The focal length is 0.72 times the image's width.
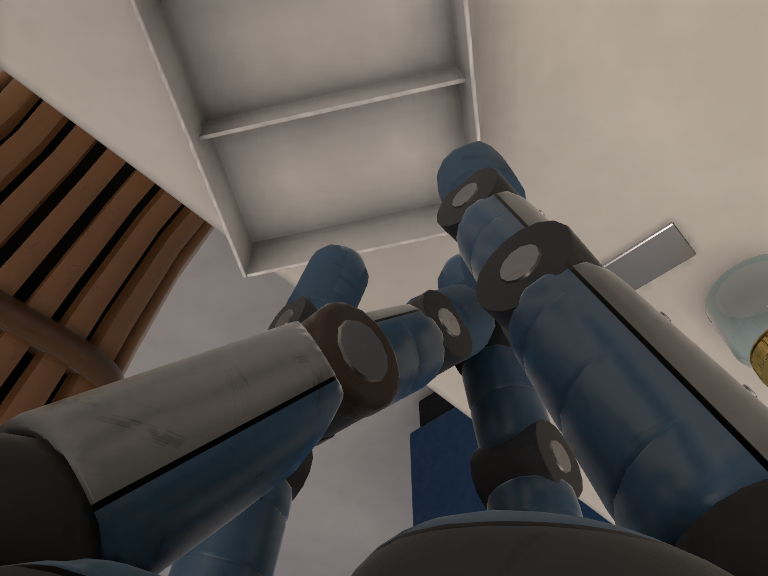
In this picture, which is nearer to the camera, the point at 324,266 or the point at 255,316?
the point at 324,266

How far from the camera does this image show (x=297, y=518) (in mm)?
2567

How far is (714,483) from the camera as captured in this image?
5.5 centimetres

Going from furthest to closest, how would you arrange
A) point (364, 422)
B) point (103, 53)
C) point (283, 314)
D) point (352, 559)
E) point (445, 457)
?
point (352, 559) > point (364, 422) > point (445, 457) > point (103, 53) > point (283, 314)

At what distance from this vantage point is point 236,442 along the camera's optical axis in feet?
0.23

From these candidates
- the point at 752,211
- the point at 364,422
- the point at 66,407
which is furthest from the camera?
the point at 364,422

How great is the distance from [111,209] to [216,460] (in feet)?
2.75

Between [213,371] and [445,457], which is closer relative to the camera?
[213,371]

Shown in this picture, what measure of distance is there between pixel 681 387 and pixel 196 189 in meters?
0.43

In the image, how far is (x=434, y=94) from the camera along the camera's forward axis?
383 millimetres

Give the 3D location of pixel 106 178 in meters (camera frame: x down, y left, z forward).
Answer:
(-0.162, 0.410, 0.819)

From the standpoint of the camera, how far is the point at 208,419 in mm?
69

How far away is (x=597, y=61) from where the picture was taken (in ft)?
1.26

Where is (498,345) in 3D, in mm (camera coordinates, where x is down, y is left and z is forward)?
(17, -34, 165)

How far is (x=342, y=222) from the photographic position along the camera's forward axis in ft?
1.42

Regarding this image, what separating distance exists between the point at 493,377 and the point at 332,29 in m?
0.28

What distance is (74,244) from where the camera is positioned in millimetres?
737

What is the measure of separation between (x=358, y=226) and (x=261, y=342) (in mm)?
341

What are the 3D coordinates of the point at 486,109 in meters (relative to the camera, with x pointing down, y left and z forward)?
(-0.130, -0.075, 0.405)

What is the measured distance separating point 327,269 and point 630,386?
12.4 cm

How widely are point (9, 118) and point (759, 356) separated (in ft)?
3.02

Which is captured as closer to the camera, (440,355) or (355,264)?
(440,355)

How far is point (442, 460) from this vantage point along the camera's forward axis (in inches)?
68.31
